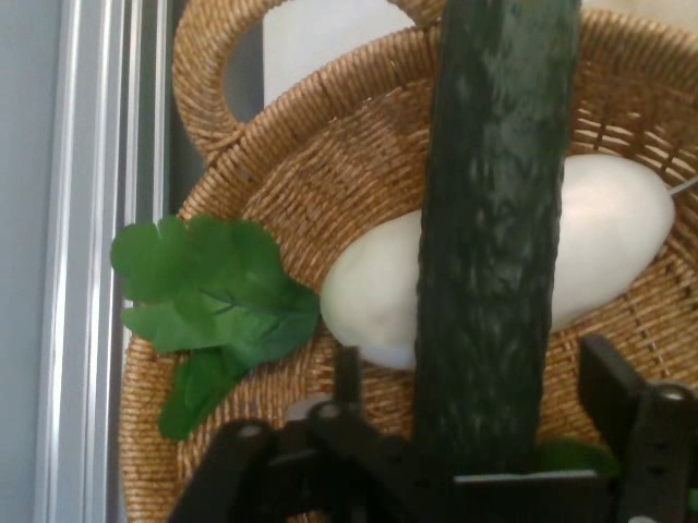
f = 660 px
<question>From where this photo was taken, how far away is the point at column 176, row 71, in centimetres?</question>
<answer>23.2 centimetres</answer>
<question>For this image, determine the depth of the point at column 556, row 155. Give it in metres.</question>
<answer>0.178 metres</answer>
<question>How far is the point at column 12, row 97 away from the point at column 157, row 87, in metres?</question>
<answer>0.101 metres</answer>
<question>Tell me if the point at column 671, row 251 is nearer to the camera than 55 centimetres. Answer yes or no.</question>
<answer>Yes</answer>
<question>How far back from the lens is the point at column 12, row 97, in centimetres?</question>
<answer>47.3 centimetres</answer>
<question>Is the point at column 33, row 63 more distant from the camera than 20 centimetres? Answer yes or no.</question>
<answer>Yes</answer>
